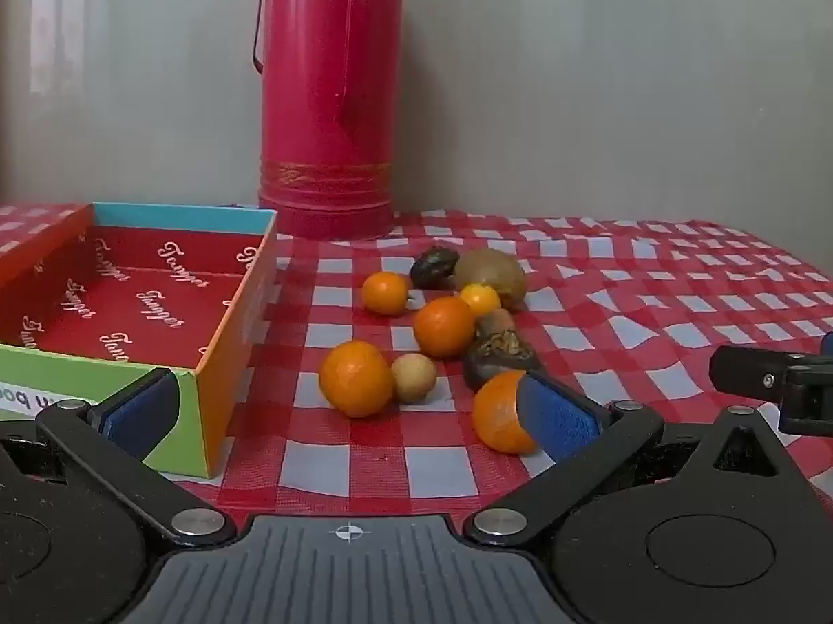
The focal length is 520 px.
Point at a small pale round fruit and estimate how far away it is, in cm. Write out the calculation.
Location: (414, 378)
Edges: (411, 353), (420, 402)
Span in the image = √((420 - 411)² + (402 - 353)²) = 50 px
Physical span ≈ 2.6 cm
Depth = focal length · physical span / span in the image = 520 · 2.6 / 50 = 27.0 cm
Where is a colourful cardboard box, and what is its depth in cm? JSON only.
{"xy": [74, 373], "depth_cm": 18.1}
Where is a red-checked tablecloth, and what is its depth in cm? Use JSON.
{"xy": [659, 296], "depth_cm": 41.0}
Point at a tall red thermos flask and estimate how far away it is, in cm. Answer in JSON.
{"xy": [325, 69], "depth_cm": 46.0}
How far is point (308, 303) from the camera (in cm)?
38.4
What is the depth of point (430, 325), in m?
0.30
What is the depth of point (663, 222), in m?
0.65
